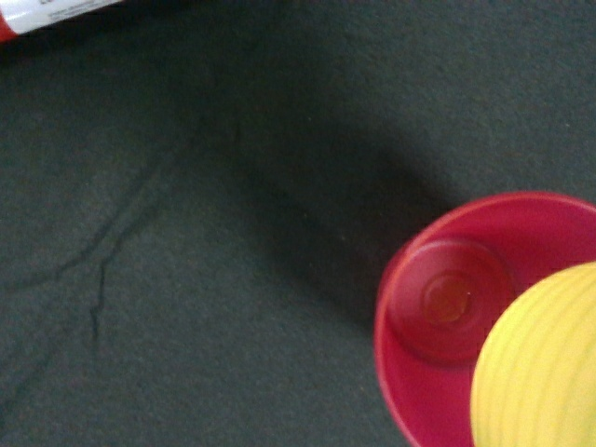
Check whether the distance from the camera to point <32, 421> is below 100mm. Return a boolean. False
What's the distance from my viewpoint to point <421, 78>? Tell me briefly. 226mm from the camera.
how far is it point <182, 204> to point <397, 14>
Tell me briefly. 115mm
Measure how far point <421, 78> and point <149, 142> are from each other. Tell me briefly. Somewhere around 112mm.
